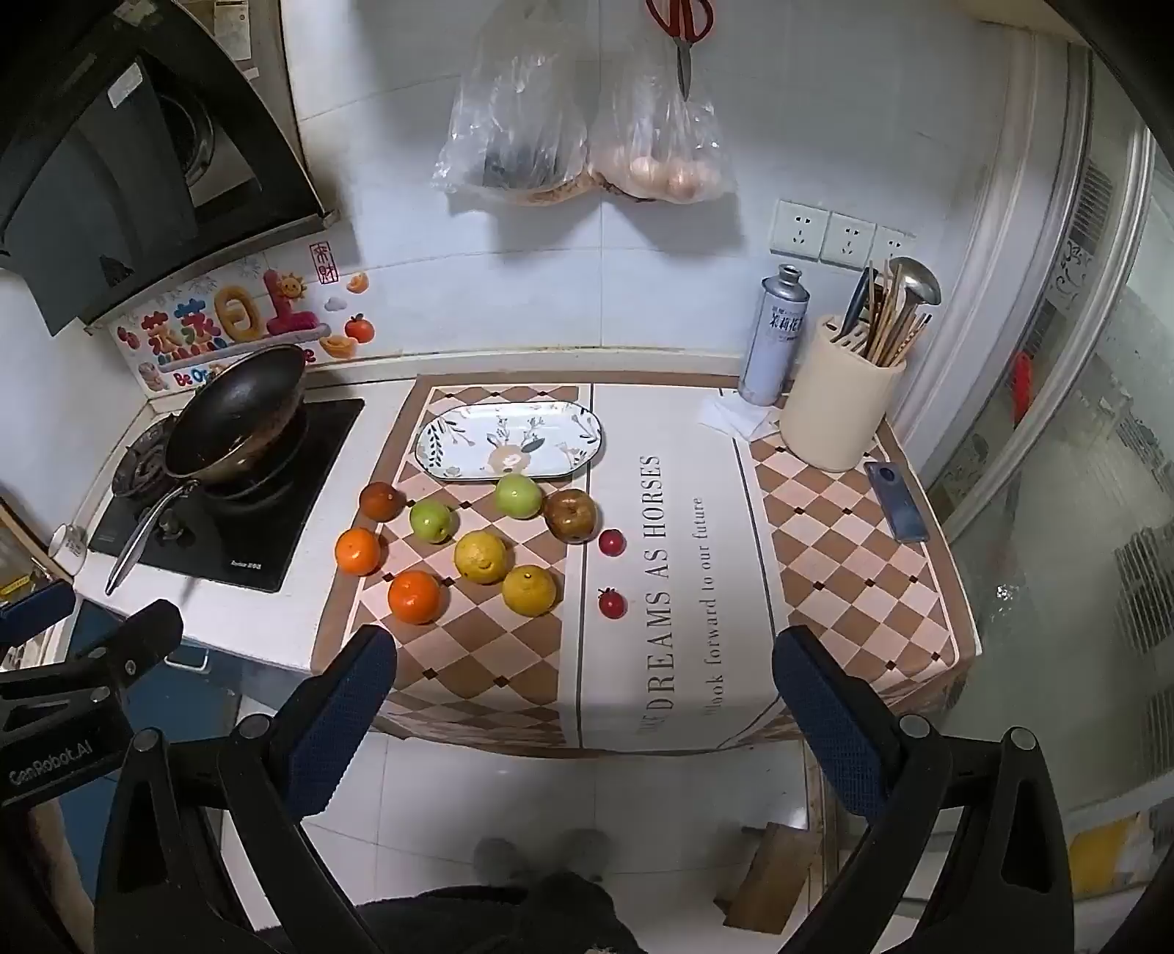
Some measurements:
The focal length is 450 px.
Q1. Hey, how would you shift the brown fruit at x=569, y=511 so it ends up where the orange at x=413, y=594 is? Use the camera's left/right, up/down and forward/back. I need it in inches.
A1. 6.9 inches left, 3.7 inches down and 2.1 inches back.

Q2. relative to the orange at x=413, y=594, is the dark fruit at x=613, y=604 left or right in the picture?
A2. Right.

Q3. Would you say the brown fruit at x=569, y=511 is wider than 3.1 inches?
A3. No.

